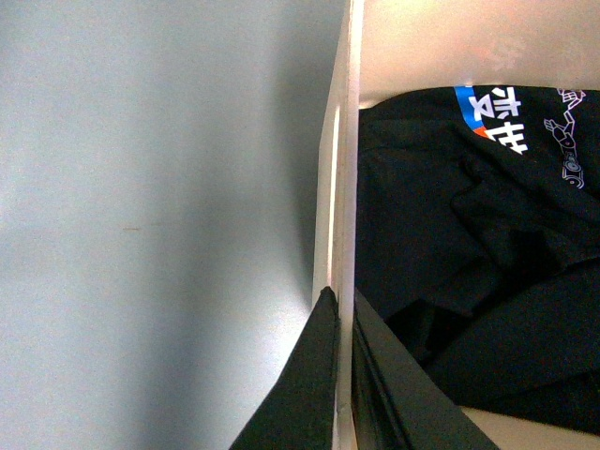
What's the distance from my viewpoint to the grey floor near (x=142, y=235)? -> about 0.356 metres
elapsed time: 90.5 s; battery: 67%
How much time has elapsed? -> The elapsed time is 90.5 s.
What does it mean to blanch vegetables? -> Boil briefly, then cool in ice water.
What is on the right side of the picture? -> It is a piece of crumpled black fabric with a printed design.
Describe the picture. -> A close view shows the pale edge of a container holding dark printed cloth, with a plain grey surface to the left and dark gripper tips at the bottom.
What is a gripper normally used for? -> It is used for grasping and moving objects.
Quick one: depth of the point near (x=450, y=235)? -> about 0.281 metres
